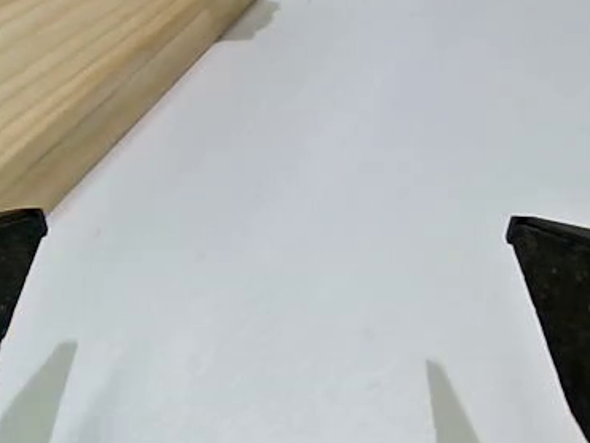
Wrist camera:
i need the depth for the surface at [83, 329]
In millimetres, please.

121

i need the depth for the surface at [343, 199]
In millimetres, please.

157

i need the depth for the surface at [303, 413]
In millimetres, please.

115

i need the depth for the surface at [463, 313]
In millimetres, please.

136

i need the depth for the surface at [496, 90]
In millimetres, please.

204

i need the depth for the surface at [99, 223]
In millimetres, please.

141

Could you estimate how far the surface at [50, 290] is from the camera, in millimetres?

126

